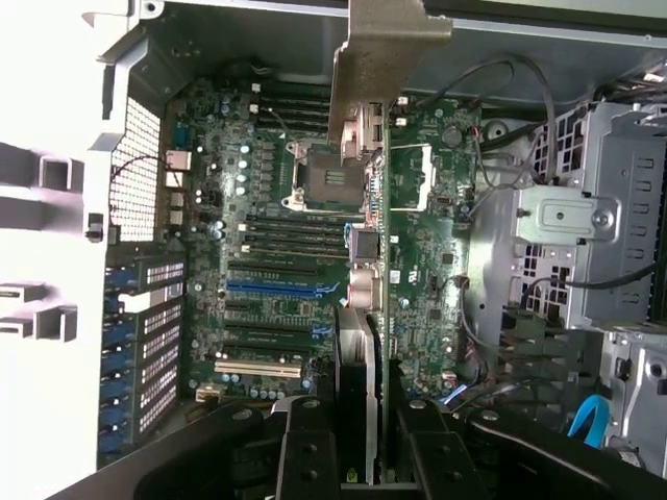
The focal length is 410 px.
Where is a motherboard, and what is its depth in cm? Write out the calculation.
Position in the image: (267, 214)
Edges: (169, 237), (467, 253)
Span in pixels = √((467 - 169)² + (253 - 237)²) = 298 px
True span ≈ 30.1 cm
Distance = focal length · true span / span in pixels = 410 · 30.1 / 298 = 41.4 cm
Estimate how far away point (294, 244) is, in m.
0.415
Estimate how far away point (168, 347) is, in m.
0.380
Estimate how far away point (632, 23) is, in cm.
27.6
